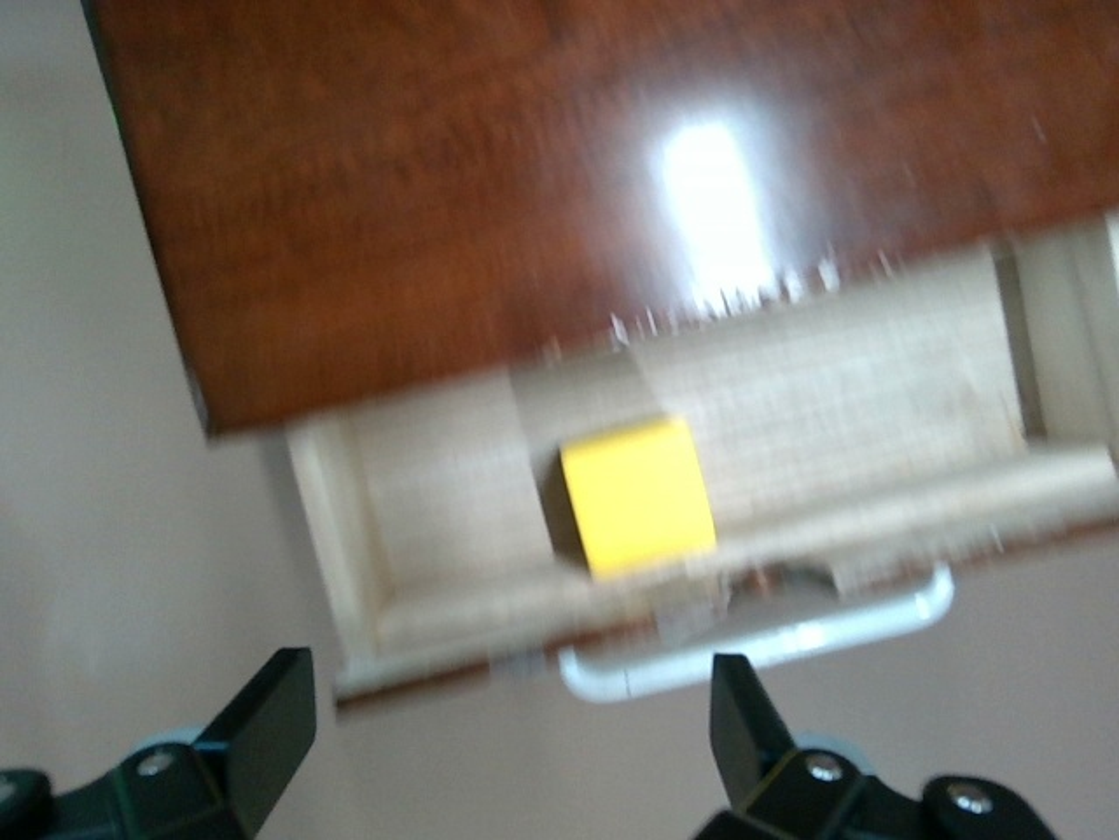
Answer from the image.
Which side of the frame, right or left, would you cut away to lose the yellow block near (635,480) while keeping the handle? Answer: Left.
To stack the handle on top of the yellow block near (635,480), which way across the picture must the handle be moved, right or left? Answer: Left.
